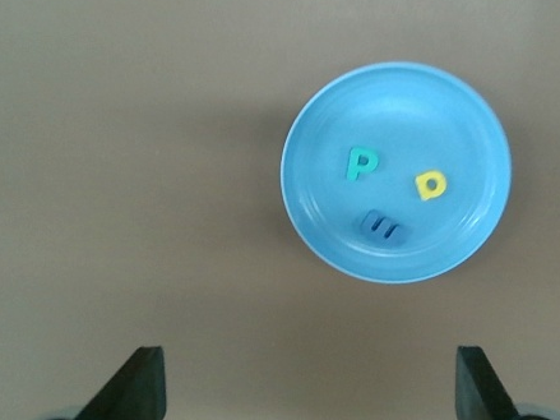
[request] Exercise: find the lateral displacement from the fingertips to the blue plate near x=398, y=95.
[reply] 57 millimetres right
[request] Operator here: in the gripper camera, should I jog up or down to aim at the blue plate near x=398, y=95?
[reply] up
[request] Along the tool's pointing axis, how far past the tip is the blue plate near x=398, y=95?
[reply] 271 millimetres
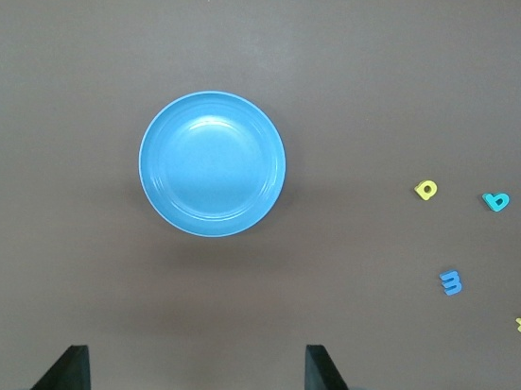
[request] Operator here: in the gripper camera, should I jog up or down to aim at the blue plate near x=212, y=163?
[reply] up
[request] Along the tool's pointing axis, how far past the tip is the blue plate near x=212, y=163?
[reply] 355 millimetres
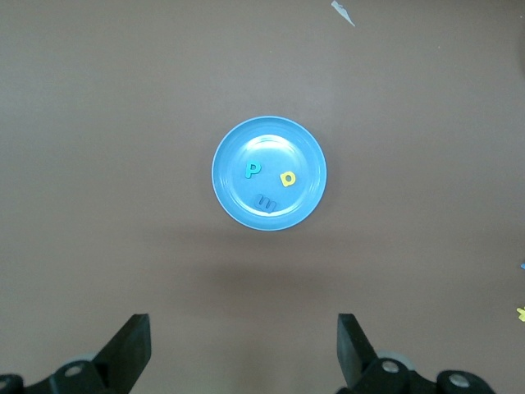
[request] Operator here: in the gripper camera, should I jog up or down to aim at the blue plate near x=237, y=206?
[reply] up
[request] Along the tool's pointing axis, how far past the tip is the blue plate?
[reply] 403 millimetres
